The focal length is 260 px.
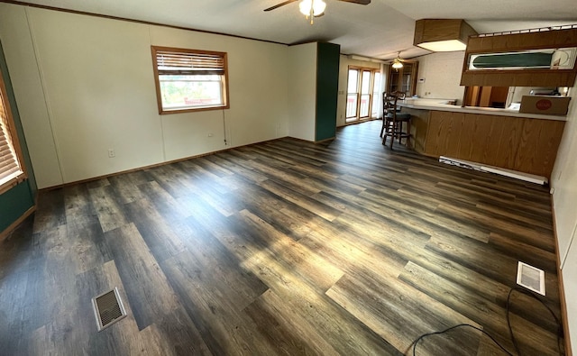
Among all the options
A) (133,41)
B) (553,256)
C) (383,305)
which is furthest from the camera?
(133,41)

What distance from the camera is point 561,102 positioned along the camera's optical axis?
3.54 meters

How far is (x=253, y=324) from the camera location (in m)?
1.56

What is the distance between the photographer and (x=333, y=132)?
678 cm

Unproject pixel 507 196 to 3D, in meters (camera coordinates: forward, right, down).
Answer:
(3.32, 2.83, 0.23)

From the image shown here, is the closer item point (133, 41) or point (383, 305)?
point (383, 305)

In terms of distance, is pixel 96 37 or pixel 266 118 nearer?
pixel 96 37

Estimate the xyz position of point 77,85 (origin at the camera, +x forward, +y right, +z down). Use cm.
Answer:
(356, -292, -129)

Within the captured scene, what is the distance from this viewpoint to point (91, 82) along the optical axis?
3.66 meters

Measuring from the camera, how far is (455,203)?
3107 mm

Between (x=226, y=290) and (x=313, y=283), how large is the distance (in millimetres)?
620

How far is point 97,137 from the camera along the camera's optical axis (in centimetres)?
386

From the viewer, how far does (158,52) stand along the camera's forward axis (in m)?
4.23

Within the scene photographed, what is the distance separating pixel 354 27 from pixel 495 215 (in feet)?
14.1

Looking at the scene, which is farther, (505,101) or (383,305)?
(505,101)

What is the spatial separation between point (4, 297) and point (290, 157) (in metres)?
4.07

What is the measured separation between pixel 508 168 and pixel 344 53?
5.40 meters

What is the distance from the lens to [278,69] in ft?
20.2

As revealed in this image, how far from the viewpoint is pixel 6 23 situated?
2984 millimetres

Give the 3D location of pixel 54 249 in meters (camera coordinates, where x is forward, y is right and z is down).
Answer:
(2.29, -2.08, 0.63)

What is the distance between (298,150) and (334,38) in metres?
2.69

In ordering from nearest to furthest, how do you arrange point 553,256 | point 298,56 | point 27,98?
1. point 553,256
2. point 27,98
3. point 298,56

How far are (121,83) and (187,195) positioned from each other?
2126mm
